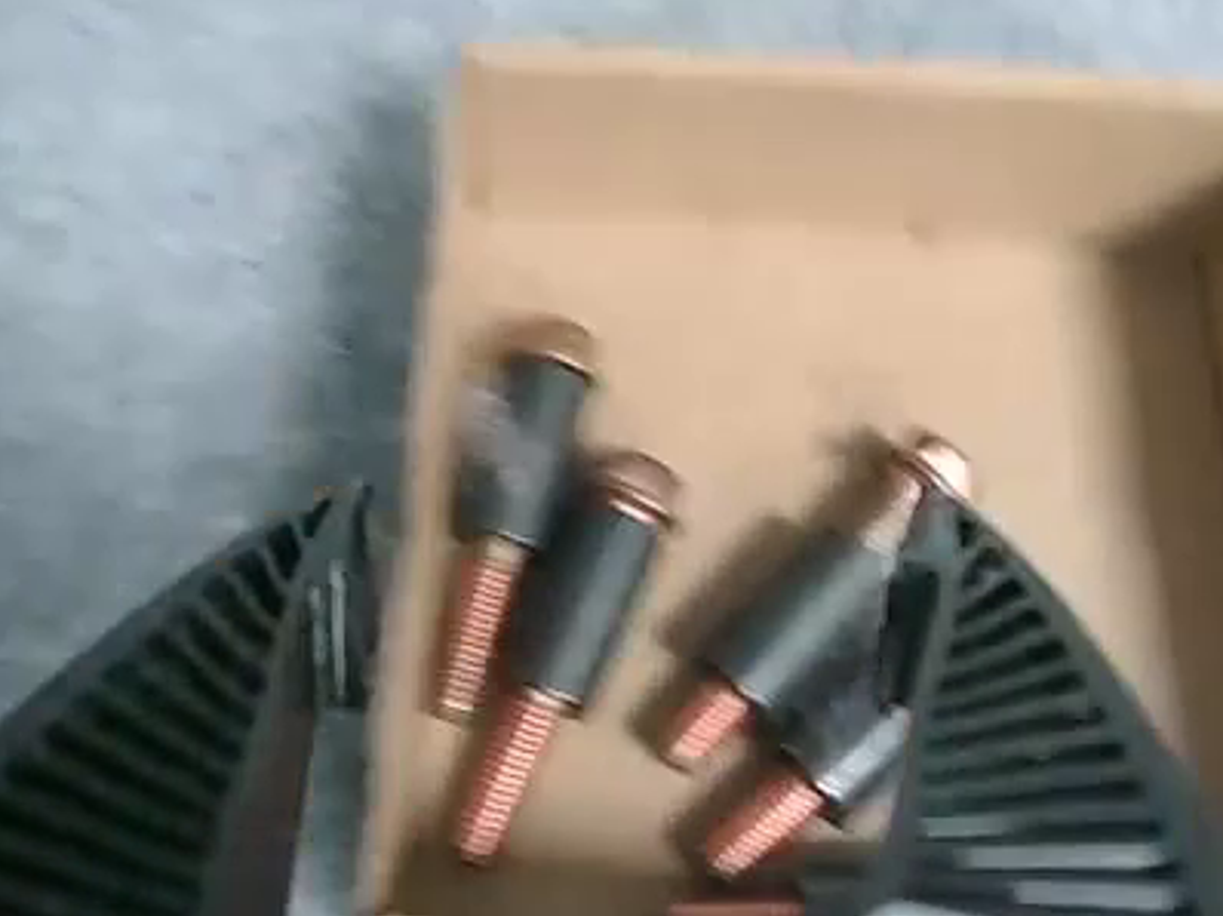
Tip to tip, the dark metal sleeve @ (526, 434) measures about 3 centimetres.
